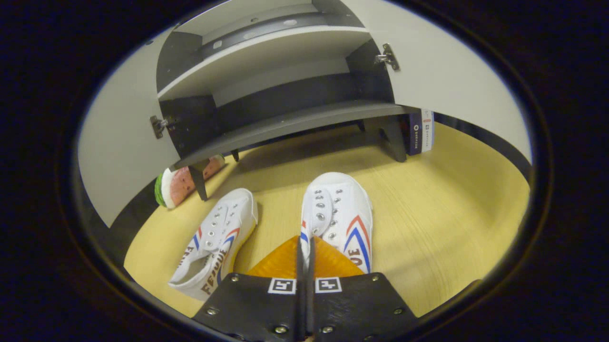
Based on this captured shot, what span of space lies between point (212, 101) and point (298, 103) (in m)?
0.305

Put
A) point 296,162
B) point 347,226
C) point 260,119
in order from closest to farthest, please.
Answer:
point 347,226 → point 296,162 → point 260,119

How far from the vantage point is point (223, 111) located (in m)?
0.435

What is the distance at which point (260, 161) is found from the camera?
1.410 feet

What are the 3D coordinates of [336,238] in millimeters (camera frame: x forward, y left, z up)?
(126, -28, -66)

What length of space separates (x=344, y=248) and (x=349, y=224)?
0.087ft

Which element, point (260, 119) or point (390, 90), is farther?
point (260, 119)

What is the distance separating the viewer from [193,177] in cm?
28.4

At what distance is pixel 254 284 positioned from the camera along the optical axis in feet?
0.188

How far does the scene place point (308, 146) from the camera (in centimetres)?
43.3

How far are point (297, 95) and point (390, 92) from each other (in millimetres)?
292

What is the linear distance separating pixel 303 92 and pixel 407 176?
39.0cm

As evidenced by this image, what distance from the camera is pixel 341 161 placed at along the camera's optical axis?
1.029 feet

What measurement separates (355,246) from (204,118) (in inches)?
20.13

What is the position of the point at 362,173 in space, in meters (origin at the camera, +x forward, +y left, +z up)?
(0.259, -0.102, 0.003)

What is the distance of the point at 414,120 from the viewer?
206 millimetres

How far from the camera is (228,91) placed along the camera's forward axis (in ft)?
1.283

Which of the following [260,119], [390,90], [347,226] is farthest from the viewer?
[260,119]

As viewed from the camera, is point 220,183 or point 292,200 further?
point 220,183

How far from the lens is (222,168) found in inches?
18.73

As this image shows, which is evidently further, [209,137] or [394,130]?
[209,137]

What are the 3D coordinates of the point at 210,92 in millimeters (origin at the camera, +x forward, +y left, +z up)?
(354, 305, 300)

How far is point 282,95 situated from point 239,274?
492 millimetres
